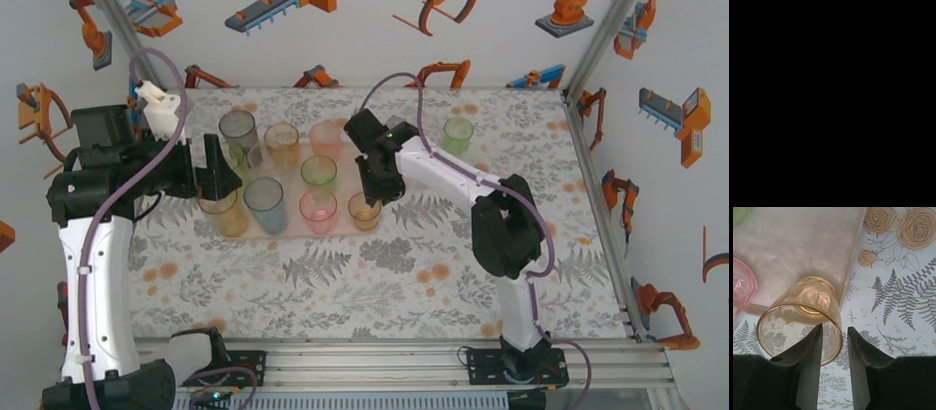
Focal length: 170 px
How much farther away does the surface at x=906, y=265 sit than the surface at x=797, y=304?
About 59 millimeters.
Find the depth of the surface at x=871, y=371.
About 47 millimeters.
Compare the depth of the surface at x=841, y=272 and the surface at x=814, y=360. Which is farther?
The surface at x=841, y=272.
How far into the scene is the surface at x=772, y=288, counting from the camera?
About 206 millimeters.
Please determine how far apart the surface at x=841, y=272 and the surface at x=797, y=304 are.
About 79 millimeters.
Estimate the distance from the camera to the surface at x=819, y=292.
About 157 millimeters.
